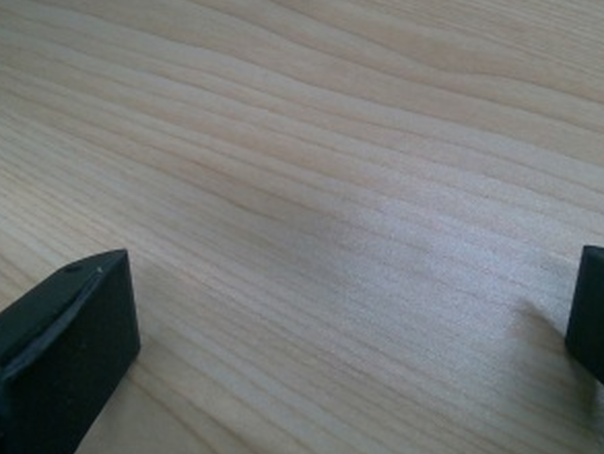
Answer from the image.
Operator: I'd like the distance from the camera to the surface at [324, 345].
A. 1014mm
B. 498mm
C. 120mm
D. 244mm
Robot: C
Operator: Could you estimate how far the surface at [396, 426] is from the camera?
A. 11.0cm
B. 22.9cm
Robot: A
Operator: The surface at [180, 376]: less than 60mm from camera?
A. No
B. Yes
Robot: A
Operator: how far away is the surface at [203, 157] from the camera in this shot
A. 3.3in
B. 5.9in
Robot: B
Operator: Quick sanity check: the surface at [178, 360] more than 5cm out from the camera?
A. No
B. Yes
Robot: B
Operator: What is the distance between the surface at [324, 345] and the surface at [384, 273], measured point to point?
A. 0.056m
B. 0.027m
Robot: B
